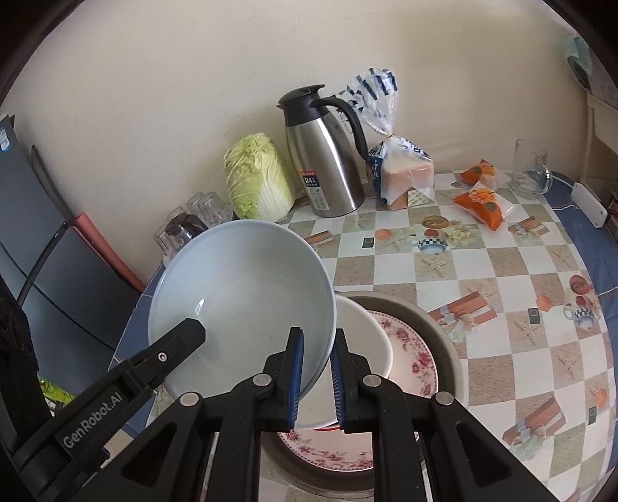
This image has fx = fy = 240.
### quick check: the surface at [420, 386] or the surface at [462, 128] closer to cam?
the surface at [420, 386]

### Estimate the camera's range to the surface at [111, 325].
995 millimetres

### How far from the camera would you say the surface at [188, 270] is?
148 millimetres

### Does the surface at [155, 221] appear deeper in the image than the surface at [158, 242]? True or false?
true

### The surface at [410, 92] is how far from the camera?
370 millimetres

